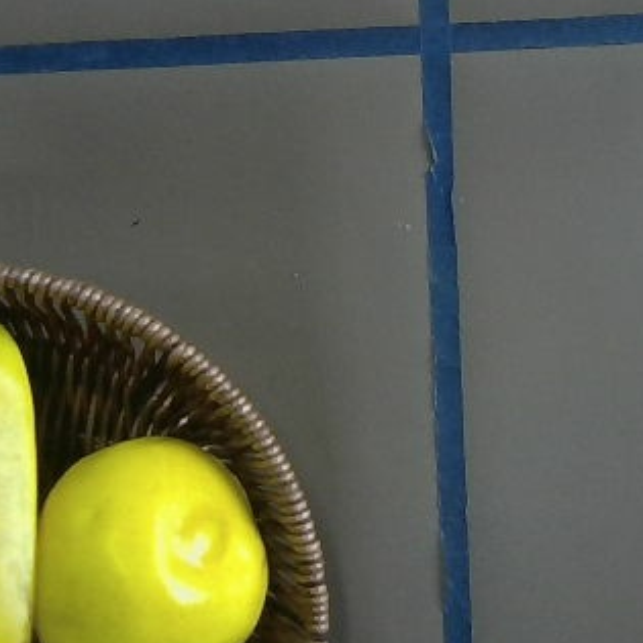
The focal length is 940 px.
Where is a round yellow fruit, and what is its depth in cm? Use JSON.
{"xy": [152, 560], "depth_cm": 27.2}
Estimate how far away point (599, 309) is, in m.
0.335
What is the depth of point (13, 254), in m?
0.342
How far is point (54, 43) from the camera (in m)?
0.335
